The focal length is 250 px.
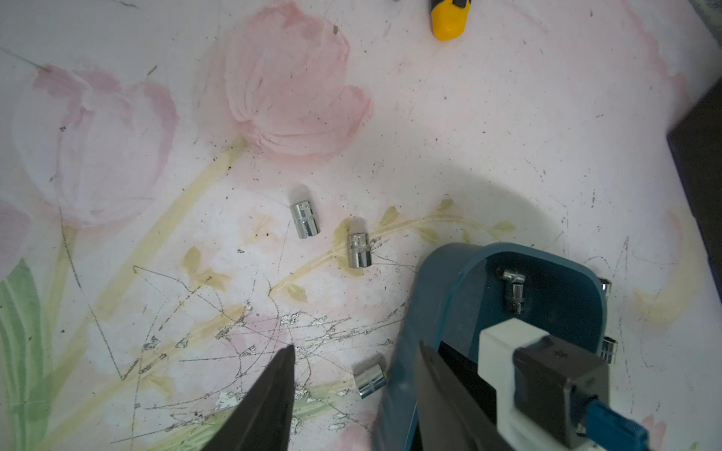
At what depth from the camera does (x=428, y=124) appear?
0.752 feet

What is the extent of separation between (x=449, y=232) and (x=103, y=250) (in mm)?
274

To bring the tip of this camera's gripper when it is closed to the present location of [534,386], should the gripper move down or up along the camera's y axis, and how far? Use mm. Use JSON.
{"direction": "down", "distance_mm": 22}

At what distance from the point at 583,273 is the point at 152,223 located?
1.088ft

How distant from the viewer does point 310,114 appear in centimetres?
20.2

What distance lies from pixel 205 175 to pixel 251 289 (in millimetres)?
89

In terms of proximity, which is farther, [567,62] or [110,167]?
[567,62]

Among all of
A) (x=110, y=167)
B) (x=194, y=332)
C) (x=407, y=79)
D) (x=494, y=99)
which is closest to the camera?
(x=110, y=167)

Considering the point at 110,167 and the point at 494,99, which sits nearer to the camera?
the point at 110,167

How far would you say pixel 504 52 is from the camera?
0.243 m

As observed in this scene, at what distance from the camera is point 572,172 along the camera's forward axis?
0.280m

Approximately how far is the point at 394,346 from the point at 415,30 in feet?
0.874

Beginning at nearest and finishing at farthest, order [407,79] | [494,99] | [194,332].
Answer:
1. [194,332]
2. [407,79]
3. [494,99]

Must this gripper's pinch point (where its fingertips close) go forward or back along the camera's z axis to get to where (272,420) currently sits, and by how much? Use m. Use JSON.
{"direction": "back", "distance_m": 0.019}

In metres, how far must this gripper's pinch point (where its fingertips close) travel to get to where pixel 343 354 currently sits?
0.147

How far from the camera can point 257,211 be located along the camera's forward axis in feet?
0.650

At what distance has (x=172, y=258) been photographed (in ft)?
0.609

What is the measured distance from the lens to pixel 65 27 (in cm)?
15.9

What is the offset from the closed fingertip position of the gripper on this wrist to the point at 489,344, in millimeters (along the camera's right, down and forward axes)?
(71, 12, 39)

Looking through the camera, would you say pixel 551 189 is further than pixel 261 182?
Yes

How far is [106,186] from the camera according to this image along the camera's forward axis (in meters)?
0.172

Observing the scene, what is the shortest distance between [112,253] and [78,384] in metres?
0.090

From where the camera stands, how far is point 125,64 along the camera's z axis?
168 millimetres

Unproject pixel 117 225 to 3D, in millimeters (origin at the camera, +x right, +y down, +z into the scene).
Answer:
(-165, 4, 175)

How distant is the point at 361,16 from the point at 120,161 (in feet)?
0.671

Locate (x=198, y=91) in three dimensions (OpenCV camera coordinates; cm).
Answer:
(-11.2, -8.6, 18.0)

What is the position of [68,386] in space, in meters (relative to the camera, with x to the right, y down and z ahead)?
(-0.200, 0.110, 0.176)
